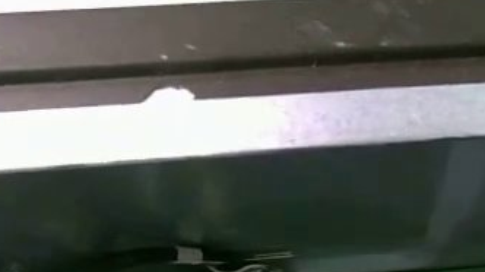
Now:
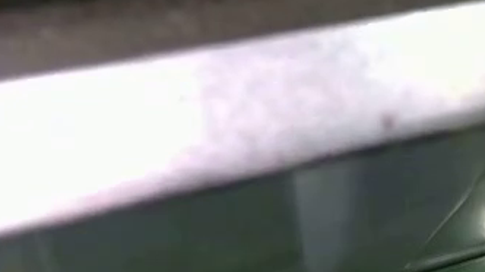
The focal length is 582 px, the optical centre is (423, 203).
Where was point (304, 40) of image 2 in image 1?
out of view
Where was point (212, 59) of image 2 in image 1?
[474, 87]
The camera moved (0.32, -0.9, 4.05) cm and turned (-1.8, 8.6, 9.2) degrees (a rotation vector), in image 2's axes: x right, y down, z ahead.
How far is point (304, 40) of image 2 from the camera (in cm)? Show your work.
In image 1: out of view, so can't triangulate
Estimated depth ≈ 2.8 cm
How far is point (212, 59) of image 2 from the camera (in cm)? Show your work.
In image 1: (474, 87)
Lens distortion: small
With the camera's turn undone = (474, 87) rotated by (1.8, -8.6, -9.2) degrees = (366, 68)
Parallax in x = 366 − 212 = 154 px
Pixels from centre = 366 − 423 = -57 px
Depth = (focal length × move right − pixels from centre × move ahead) / parallax = (582 × 0.32 − (-57) × 4.05) / 154 = (186.24 − (-230.85)) / 154 = 417.09 / 154 = 2.7 cm
